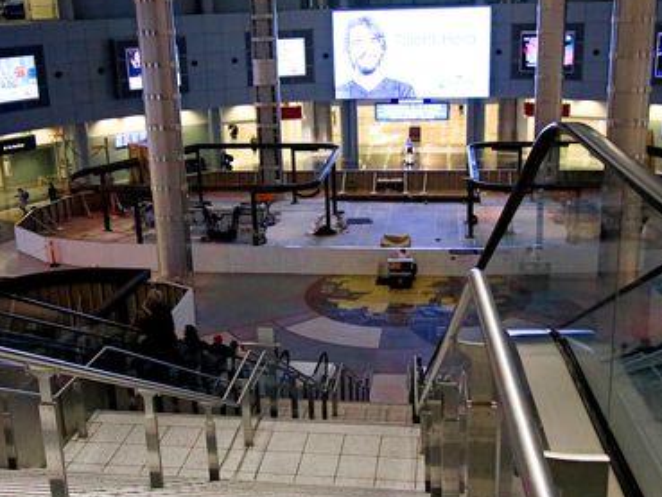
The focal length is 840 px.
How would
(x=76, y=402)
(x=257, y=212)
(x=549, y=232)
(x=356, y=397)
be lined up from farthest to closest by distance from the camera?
(x=257, y=212)
(x=356, y=397)
(x=76, y=402)
(x=549, y=232)

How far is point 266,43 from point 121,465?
17.6 meters

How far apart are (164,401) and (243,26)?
2128 cm

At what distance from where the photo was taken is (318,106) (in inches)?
1223

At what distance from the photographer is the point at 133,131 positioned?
29397mm

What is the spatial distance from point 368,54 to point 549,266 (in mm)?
24757

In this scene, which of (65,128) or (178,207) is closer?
(178,207)

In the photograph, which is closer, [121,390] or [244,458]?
[244,458]

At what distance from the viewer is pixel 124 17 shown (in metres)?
27.7

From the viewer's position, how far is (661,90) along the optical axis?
81.9 ft

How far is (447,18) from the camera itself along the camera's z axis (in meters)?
27.5

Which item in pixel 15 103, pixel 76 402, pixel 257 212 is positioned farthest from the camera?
pixel 15 103

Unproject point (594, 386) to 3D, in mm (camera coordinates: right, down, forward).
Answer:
(961, 503, 3070)

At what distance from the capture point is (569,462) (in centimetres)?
174

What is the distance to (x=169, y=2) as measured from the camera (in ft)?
51.5

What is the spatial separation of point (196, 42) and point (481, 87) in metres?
9.62

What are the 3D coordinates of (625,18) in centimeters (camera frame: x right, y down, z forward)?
(473, -369, 1343)

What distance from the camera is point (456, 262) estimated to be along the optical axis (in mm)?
18115

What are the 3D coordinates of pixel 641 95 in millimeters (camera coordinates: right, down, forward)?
(5109, -2510, 13765)

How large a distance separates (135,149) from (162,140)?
25.0ft

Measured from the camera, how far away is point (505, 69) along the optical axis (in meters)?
27.7

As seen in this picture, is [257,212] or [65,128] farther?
[65,128]

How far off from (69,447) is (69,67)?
22137mm
